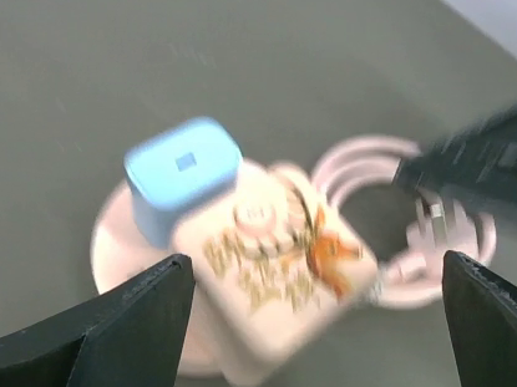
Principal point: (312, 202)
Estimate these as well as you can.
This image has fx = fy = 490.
Input: If the gripper had to move its fingertip point to the blue plug, what x, y, z displacement in inches along the camera axes (x right, y down, z forward) would that be?
Output: (-2.0, -1.1, 1.4)
